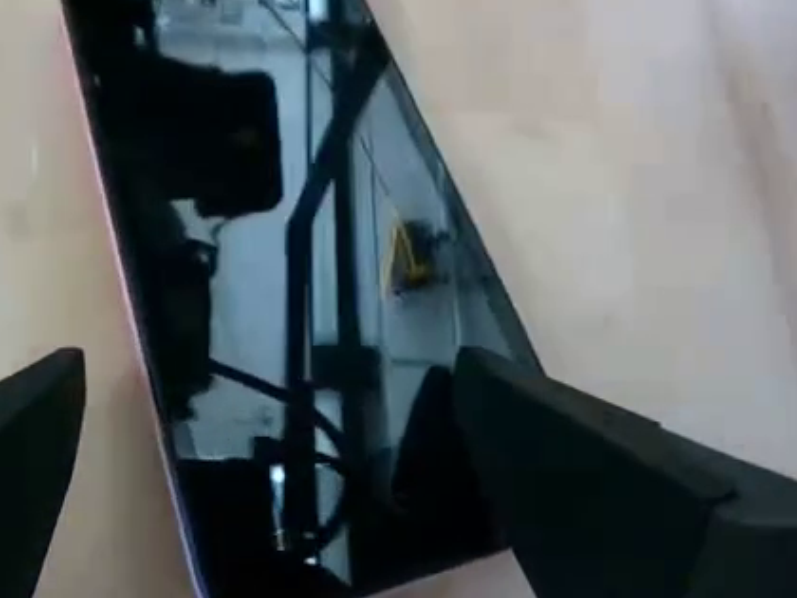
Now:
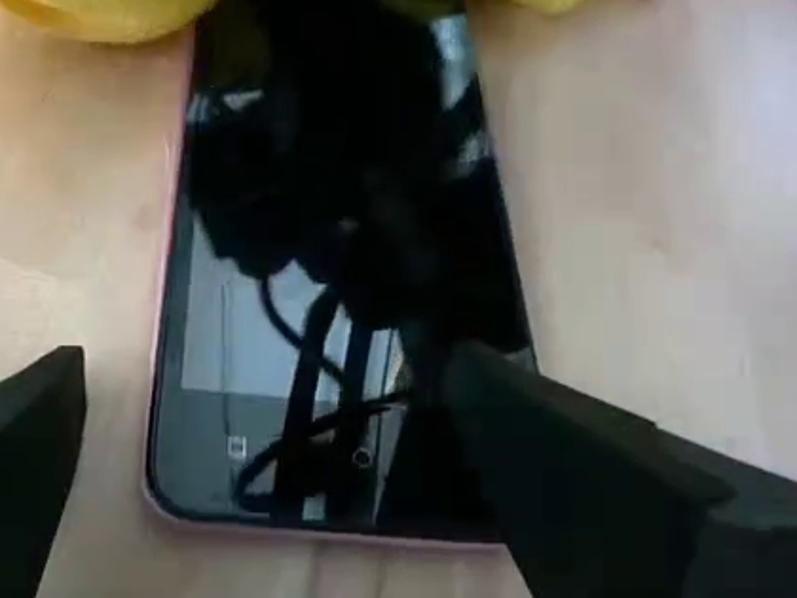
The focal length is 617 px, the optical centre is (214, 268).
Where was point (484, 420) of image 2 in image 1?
on the gripper
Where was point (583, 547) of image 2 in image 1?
on the gripper
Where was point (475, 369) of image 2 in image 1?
on the gripper
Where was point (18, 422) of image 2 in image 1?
on the gripper
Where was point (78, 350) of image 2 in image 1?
on the gripper
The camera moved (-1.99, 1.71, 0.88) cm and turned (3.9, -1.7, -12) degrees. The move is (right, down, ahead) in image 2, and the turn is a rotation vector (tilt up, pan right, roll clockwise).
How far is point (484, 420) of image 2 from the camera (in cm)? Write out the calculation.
Same point in image 1: it moves with the camera, so can't triangulate
Depth by eye ≈ 9.4 cm
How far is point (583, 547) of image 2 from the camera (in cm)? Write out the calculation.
Same point in image 1: it moves with the camera, so can't triangulate
Depth by eye ≈ 7.3 cm
